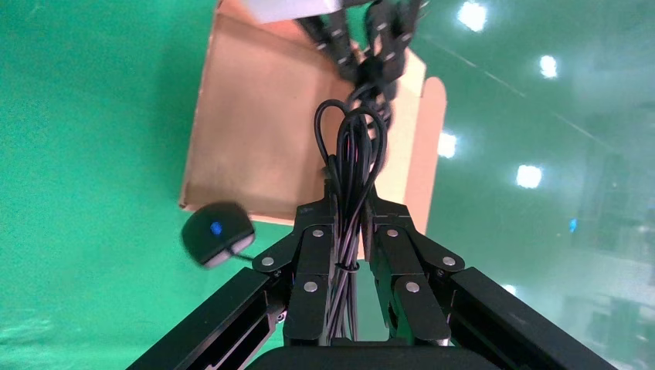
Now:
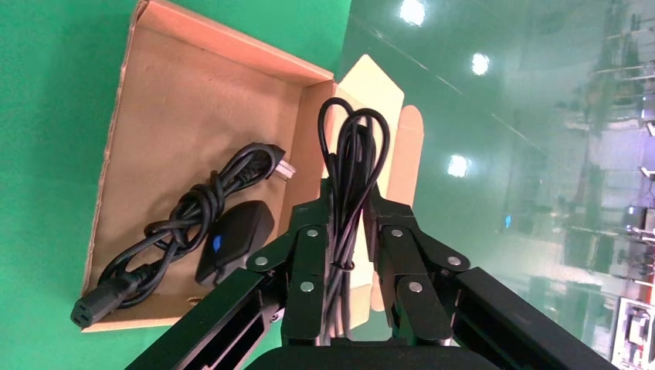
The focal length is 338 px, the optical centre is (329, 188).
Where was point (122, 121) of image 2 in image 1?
[207, 79]
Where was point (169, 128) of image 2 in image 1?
[237, 85]
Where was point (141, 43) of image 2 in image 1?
[220, 26]
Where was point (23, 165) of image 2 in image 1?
[149, 104]
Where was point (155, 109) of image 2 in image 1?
[228, 71]
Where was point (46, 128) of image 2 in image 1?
[162, 81]
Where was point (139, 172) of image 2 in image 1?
[217, 115]
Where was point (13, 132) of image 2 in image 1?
[144, 83]
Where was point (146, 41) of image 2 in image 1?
[223, 24]
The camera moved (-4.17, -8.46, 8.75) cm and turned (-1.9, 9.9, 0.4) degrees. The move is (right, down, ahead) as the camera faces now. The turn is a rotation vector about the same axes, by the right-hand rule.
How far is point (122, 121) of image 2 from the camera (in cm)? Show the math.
In image 1: (207, 79)
Lens distortion: small
Without the rotation = (207, 79) rotated by (1.9, -9.9, -0.4) degrees = (133, 58)
Disparity in y = 58 - 121 = -63 px
Pixels from centre = 58 - 188 = -130 px
Depth = (focal length × move down - pixels from centre × move ahead) / disparity = (338 × (-8.46) - (-130) × 8.75) / (-63) = (-2859.48 - (-1137.5)) / (-63) = -1721.98 / (-63) = 27.3 cm
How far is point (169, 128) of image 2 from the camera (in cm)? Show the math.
In image 1: (237, 85)
Lens distortion: small
Without the rotation = (237, 85) rotated by (1.9, -9.9, -0.4) degrees = (168, 66)
Disparity in y = 66 - 128 = -62 px
Pixels from centre = 66 - 188 = -122 px
Depth = (focal length × move down - pixels from centre × move ahead) / disparity = (338 × (-8.46) - (-122) × 8.75) / (-62) = (-2859.48 - (-1067.5)) / (-62) = -1791.98 / (-62) = 28.9 cm
